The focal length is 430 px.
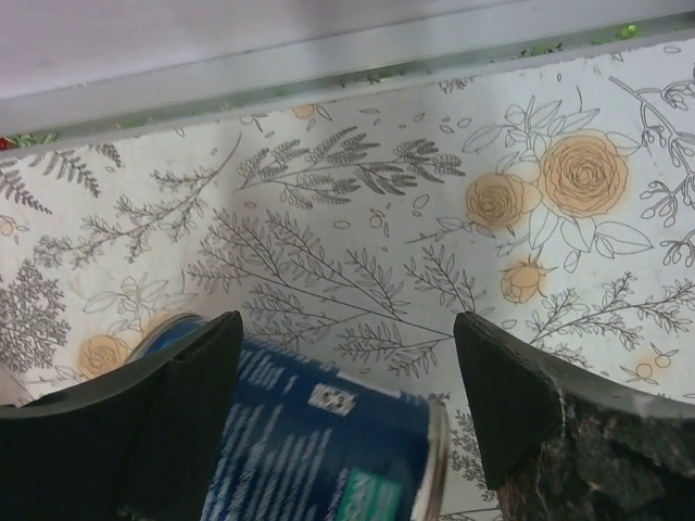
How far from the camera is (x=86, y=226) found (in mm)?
224

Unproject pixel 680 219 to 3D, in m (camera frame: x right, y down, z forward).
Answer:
(0.149, -0.021, 0.191)

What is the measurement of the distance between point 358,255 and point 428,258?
3.3 cm

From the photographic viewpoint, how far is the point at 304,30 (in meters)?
0.214

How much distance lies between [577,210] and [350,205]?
0.106 m

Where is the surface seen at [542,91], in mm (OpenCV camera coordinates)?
(90, -82, 198)

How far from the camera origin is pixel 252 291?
213 millimetres

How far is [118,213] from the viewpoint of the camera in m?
0.222

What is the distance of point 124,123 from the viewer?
233mm

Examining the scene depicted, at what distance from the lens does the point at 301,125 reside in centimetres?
21.1

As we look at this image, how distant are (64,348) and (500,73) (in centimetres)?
26.3

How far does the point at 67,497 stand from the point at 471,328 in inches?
4.05

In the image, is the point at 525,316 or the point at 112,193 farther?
the point at 112,193

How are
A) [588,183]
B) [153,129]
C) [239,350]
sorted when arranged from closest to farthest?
1. [239,350]
2. [588,183]
3. [153,129]

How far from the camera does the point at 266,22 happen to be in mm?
204

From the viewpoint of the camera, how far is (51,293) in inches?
8.88

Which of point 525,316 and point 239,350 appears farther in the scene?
point 525,316
